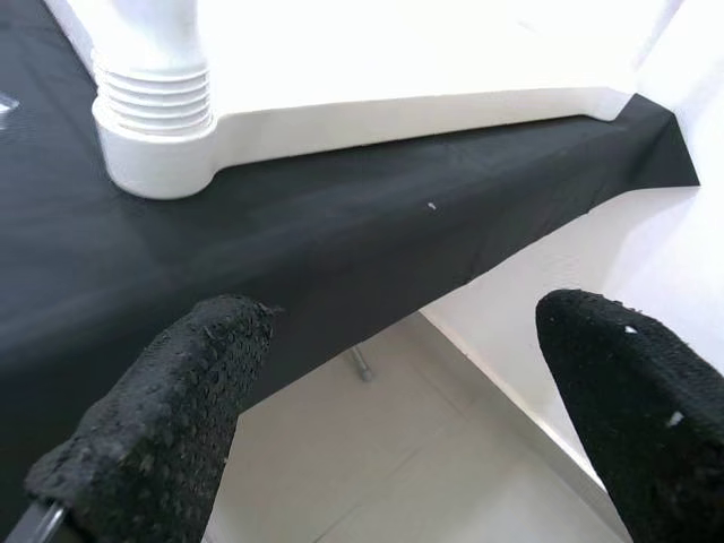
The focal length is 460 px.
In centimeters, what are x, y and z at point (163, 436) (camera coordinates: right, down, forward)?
(-2.6, 2.1, 5.9)

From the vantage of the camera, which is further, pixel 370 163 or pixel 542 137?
pixel 542 137

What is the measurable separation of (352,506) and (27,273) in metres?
0.772

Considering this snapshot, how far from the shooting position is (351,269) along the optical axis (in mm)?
278

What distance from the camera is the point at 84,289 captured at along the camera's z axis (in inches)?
7.34

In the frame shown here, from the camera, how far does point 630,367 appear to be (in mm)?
71

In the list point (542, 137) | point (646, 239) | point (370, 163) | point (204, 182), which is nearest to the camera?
point (204, 182)

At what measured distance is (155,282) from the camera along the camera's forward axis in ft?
0.653

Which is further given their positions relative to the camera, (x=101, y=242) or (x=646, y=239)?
(x=646, y=239)

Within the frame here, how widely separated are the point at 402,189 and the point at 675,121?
1.712ft

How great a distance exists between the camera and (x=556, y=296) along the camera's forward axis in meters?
0.097

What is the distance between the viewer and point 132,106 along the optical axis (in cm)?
19.2

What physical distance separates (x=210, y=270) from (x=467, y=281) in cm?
26.2

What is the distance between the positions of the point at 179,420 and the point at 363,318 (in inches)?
10.44

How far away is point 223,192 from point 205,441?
0.633ft

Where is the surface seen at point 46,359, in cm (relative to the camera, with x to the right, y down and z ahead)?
(-12.1, 3.3, 17.7)

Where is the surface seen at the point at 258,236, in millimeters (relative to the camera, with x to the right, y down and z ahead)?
(-53, -18, 231)

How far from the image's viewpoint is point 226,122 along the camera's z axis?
9.13 inches

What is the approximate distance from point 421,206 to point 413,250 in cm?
3.1

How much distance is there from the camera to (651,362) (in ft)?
0.226

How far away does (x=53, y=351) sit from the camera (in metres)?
0.178

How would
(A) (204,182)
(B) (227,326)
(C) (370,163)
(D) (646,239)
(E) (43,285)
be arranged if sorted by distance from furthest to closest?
(D) (646,239) → (C) (370,163) → (A) (204,182) → (E) (43,285) → (B) (227,326)
